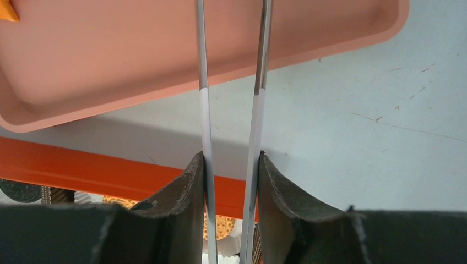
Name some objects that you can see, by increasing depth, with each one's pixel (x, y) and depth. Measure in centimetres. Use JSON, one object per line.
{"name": "pink plastic tray", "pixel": [64, 61], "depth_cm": 21.2}
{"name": "black round object", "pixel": [20, 192], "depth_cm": 25.0}
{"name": "yellow object", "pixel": [224, 225], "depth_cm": 26.3}

